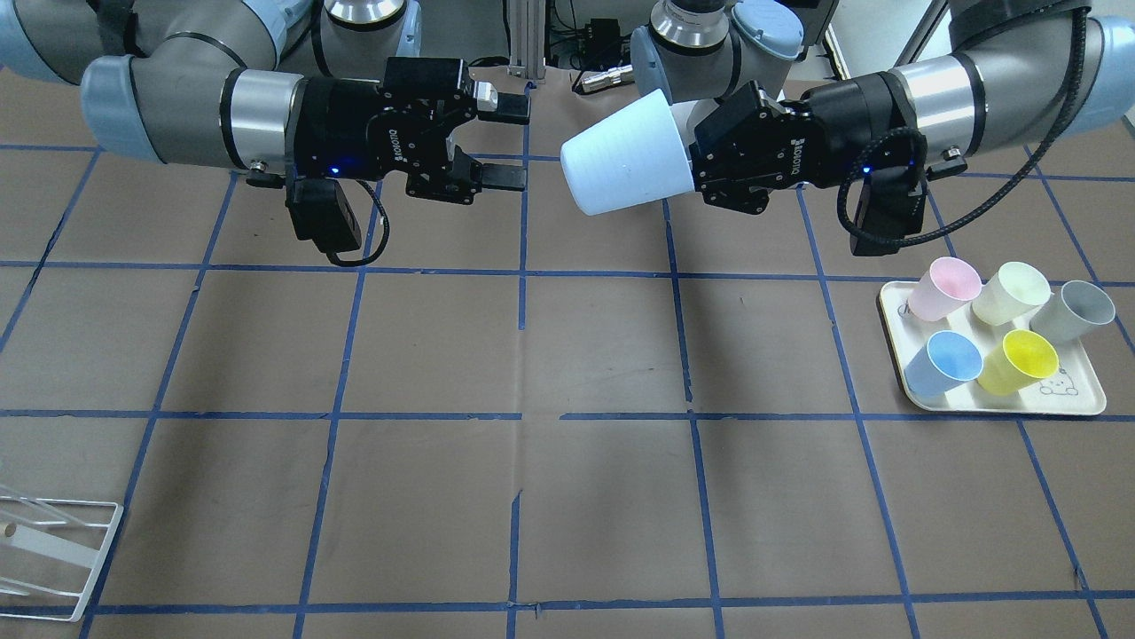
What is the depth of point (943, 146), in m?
0.434
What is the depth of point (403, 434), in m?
0.830
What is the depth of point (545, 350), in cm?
90.2
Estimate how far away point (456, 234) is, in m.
0.997
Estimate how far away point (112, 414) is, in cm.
82.7
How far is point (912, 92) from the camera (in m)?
0.423
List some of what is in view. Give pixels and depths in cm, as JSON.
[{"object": "aluminium frame post", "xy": [528, 18], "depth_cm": 109.2}, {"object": "grey plastic cup", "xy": [1067, 314], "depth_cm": 89.8}, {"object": "white dish rack", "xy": [36, 541], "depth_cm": 63.7}, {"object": "yellow plastic cup", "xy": [1021, 358], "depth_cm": 88.3}, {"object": "pale green plastic cup", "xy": [1016, 287], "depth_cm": 94.0}, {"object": "cream plastic tray", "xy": [960, 360], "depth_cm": 87.0}]
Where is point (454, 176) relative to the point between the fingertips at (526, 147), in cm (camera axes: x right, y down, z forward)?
-6.2, 1.8, 1.9
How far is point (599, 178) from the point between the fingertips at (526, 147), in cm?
8.6
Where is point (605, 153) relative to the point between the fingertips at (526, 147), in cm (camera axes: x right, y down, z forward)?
6.0, 2.1, -5.8
